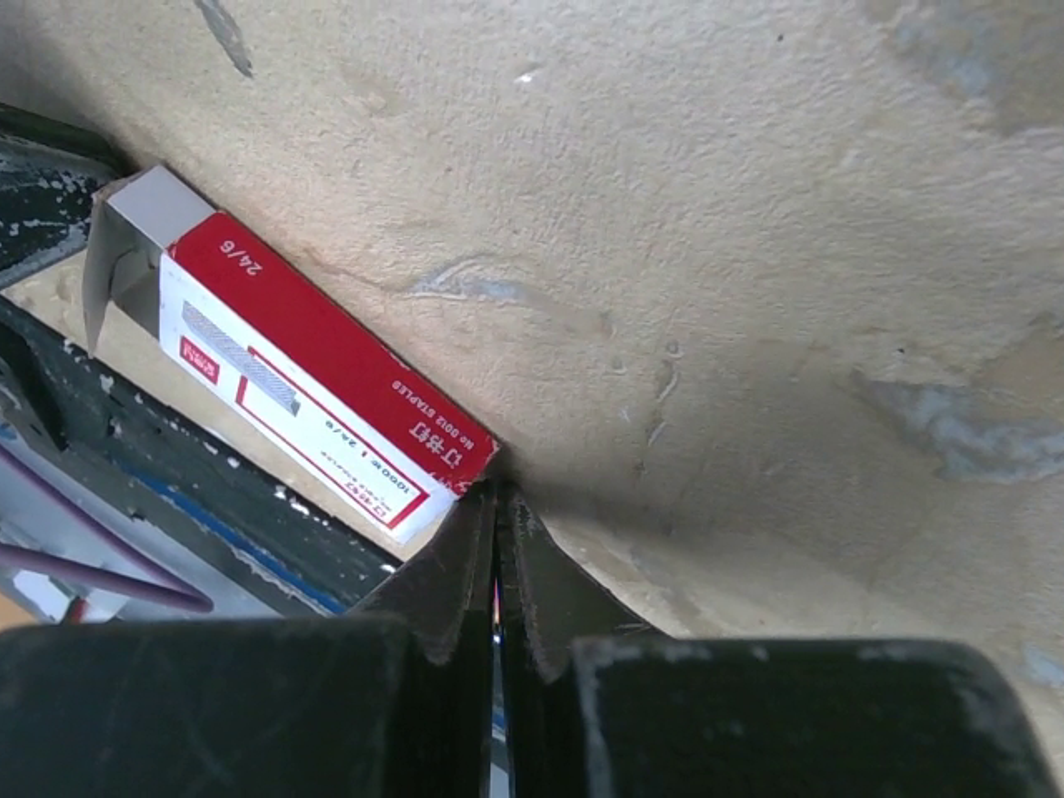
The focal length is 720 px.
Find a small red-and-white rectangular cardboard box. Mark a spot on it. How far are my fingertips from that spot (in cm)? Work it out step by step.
Where the fingertips would meet: pixel (494, 537), depth ≈ 14.8 cm
Small red-and-white rectangular cardboard box: pixel (263, 339), depth ≈ 12.8 cm
Forward = object depth - fingertip depth = 12.8 - 14.8 = -2.0 cm
Right of the fingertips ≈ -4.1 cm
Down from the fingertips ≈ -3.8 cm
Straight-line distance = √(forward² + right² + down²) = √((-2.0)² + (-4.1)² + (-3.8)²) = 5.9 cm
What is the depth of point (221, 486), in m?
0.239
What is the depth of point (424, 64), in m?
0.088
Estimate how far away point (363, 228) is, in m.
0.116
